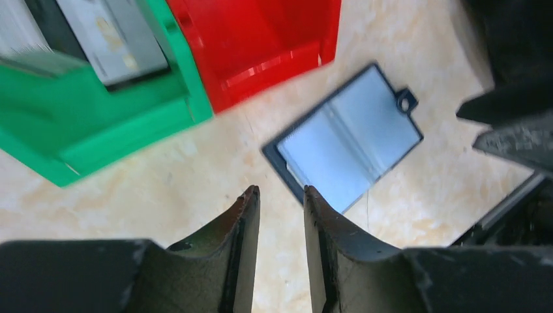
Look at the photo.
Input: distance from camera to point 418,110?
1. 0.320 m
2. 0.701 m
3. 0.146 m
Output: 1. 0.320 m
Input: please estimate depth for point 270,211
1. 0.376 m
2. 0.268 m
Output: 2. 0.268 m
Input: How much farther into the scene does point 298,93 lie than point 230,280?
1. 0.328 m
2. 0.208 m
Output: 2. 0.208 m
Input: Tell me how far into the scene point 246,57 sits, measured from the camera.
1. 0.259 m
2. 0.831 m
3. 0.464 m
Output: 1. 0.259 m
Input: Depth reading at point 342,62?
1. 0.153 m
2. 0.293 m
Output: 2. 0.293 m
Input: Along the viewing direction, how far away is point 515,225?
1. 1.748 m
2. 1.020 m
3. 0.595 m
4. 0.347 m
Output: 4. 0.347 m
